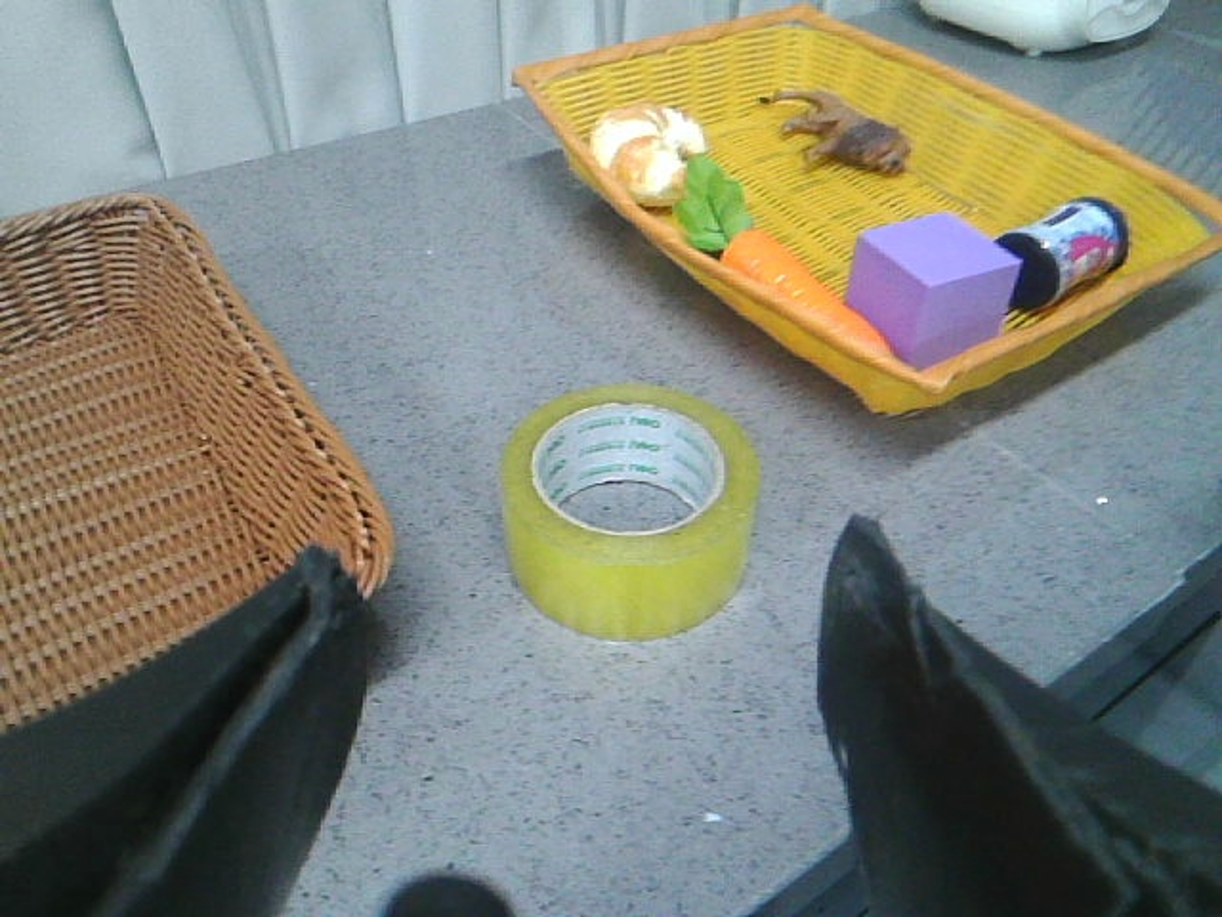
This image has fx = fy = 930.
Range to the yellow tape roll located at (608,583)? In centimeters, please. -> 36.5
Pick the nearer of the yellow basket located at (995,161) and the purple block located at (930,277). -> purple block
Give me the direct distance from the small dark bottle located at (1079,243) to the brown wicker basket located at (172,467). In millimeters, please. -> 496
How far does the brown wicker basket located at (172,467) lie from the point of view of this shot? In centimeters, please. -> 44.3
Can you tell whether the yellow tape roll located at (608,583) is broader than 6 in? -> nope
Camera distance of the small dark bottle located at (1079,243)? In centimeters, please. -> 53.5
